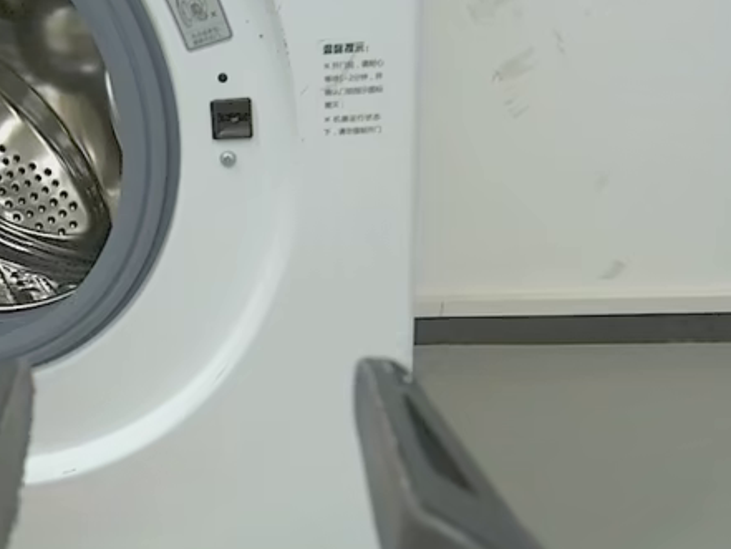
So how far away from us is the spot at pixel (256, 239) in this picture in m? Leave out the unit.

0.483

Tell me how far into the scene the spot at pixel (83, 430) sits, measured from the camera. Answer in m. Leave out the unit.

0.537

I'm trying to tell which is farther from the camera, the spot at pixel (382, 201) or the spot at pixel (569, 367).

spot at pixel (569, 367)

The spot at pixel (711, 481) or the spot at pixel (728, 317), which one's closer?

spot at pixel (711, 481)

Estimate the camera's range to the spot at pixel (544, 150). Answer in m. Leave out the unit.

1.078

